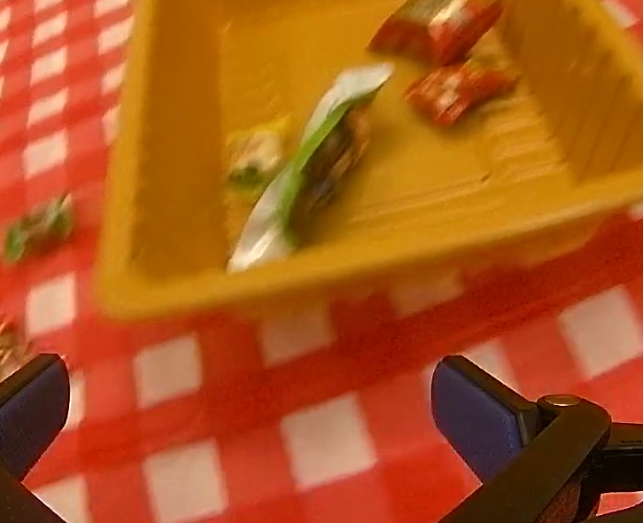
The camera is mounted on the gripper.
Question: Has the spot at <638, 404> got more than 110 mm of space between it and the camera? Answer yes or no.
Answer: Yes

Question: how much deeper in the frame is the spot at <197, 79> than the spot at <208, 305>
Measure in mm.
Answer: 129 mm

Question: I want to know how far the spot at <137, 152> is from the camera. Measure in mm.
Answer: 257 mm

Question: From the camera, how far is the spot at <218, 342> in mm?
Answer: 272 mm

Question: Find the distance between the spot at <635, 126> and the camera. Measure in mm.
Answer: 226 mm

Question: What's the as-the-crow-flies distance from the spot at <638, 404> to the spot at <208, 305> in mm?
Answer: 158 mm

